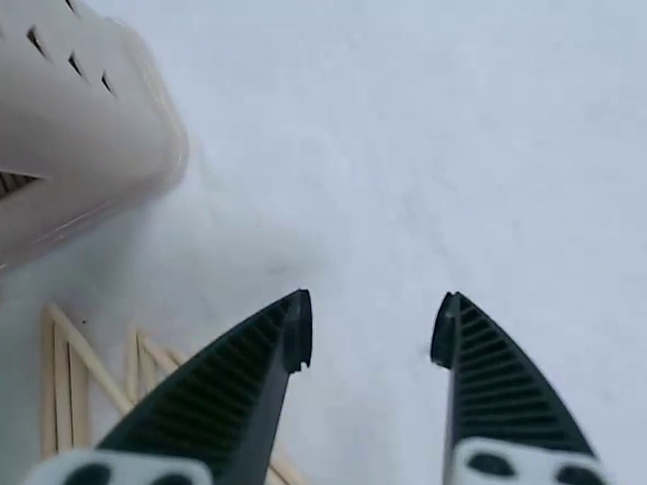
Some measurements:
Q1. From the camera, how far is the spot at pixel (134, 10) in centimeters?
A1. 20.2 cm

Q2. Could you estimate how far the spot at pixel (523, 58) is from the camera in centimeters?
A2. 18.5 cm

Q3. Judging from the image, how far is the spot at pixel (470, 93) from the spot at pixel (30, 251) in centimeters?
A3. 18.2 cm

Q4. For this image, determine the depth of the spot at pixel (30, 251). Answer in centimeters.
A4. 20.5 cm

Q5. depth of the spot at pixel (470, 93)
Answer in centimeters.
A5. 18.7 cm

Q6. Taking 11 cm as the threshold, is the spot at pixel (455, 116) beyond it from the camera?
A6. yes

